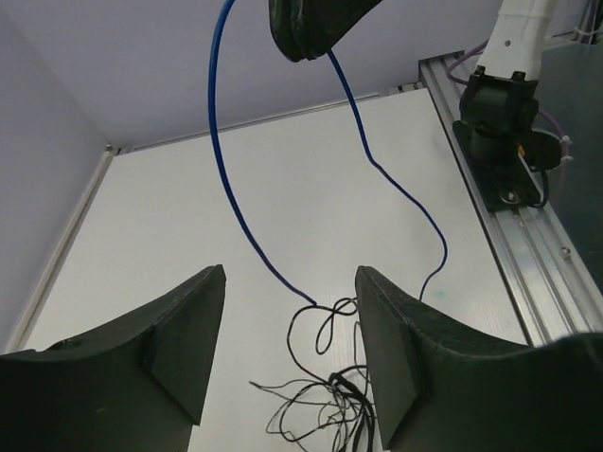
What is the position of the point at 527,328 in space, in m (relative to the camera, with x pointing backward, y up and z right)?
(-0.401, -0.113, 0.250)

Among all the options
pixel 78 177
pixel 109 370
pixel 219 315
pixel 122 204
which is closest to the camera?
pixel 109 370

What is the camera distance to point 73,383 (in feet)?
0.170

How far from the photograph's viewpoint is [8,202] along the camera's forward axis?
0.632 m

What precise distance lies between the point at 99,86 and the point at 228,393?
697 millimetres

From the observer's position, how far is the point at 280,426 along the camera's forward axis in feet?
1.332

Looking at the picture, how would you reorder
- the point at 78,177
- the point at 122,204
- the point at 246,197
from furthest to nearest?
1. the point at 78,177
2. the point at 122,204
3. the point at 246,197

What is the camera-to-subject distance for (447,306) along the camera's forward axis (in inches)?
17.50

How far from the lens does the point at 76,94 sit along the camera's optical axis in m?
0.800

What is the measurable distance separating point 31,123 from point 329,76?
58.5 centimetres

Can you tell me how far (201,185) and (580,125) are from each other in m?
0.649

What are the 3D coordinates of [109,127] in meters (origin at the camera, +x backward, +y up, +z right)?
(-0.866, 0.230, -0.449)

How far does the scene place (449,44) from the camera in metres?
0.732

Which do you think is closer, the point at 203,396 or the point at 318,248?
the point at 203,396

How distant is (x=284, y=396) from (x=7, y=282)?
51.1 cm

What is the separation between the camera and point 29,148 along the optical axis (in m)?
0.686

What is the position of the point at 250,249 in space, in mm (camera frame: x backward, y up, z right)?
(-579, -37, -80)

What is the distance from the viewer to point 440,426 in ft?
0.207

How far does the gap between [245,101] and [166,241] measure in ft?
1.191

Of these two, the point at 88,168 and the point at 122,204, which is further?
the point at 88,168

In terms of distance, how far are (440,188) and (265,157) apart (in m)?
0.328

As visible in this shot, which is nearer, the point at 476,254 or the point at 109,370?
the point at 109,370

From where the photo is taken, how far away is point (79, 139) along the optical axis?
0.809 meters
